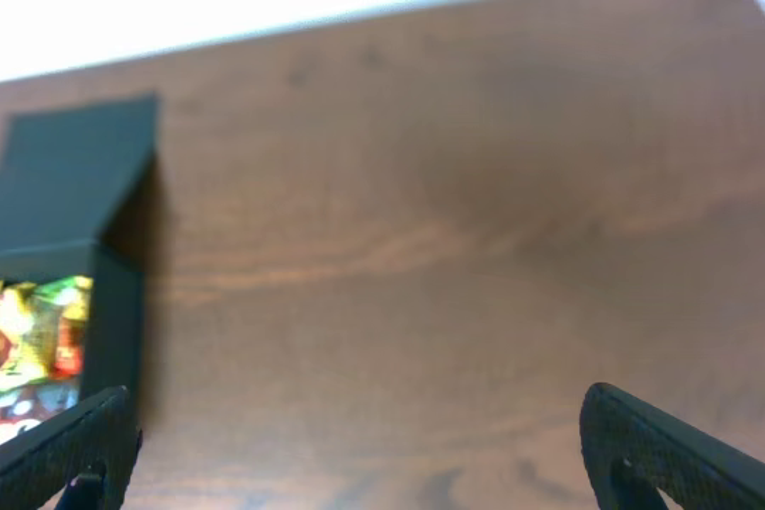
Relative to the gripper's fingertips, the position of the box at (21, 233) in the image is higher.
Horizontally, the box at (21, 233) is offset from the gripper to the left.
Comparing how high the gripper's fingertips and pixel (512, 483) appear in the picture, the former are higher.
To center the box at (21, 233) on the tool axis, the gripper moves 0.307 meters left and 0.087 meters down.
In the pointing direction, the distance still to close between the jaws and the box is 0.315 meters.
